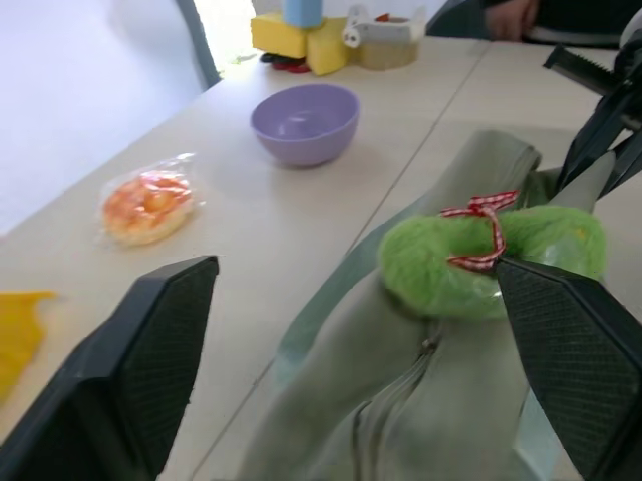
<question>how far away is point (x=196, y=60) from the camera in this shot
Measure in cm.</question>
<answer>90.9 centimetres</answer>
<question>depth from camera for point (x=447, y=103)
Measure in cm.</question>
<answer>54.8 centimetres</answer>
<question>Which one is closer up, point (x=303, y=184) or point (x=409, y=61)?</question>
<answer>point (x=303, y=184)</answer>
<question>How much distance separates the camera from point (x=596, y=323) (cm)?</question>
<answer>6.6 centimetres</answer>
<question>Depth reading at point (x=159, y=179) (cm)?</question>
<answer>44.5 centimetres</answer>
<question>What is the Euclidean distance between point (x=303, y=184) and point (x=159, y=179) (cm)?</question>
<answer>16.2 centimetres</answer>
